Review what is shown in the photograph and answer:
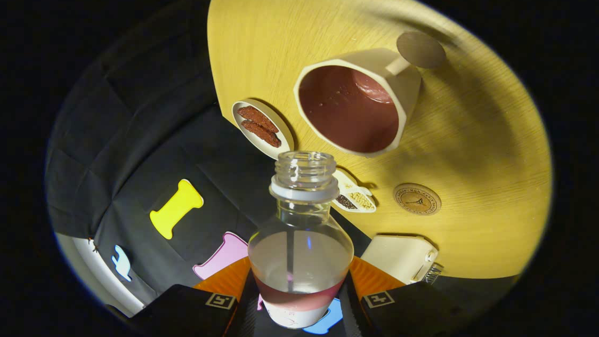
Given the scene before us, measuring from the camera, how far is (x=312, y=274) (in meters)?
0.076

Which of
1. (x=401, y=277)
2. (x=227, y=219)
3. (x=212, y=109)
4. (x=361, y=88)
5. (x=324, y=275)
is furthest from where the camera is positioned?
(x=212, y=109)

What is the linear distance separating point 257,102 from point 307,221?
373 mm

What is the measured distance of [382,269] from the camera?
1.043 feet

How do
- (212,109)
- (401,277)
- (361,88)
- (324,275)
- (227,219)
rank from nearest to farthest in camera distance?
1. (324,275)
2. (361,88)
3. (401,277)
4. (227,219)
5. (212,109)

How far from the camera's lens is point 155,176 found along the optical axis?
631mm

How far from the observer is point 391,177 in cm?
29.9

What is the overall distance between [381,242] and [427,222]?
0.531ft

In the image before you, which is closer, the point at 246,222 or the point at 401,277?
the point at 401,277

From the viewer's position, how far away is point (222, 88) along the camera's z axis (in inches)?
17.10

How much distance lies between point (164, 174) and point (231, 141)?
0.376 metres

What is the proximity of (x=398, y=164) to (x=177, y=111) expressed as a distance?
36.53 inches

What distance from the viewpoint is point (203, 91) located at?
0.718 metres

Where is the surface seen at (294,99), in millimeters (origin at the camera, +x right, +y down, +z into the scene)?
(-10, -155, 316)

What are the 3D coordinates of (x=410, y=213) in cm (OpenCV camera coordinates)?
(25.5, 11.1, 33.2)

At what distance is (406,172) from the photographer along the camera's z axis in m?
0.265

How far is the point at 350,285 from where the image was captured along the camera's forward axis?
80mm

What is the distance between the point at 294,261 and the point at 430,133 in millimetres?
233

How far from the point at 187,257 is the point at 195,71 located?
95.0cm

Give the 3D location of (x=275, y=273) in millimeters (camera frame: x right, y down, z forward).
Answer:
(-14, 65, 79)

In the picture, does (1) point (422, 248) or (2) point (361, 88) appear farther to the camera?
(1) point (422, 248)

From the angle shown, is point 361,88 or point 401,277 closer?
point 361,88

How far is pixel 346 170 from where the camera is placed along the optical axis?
0.382m
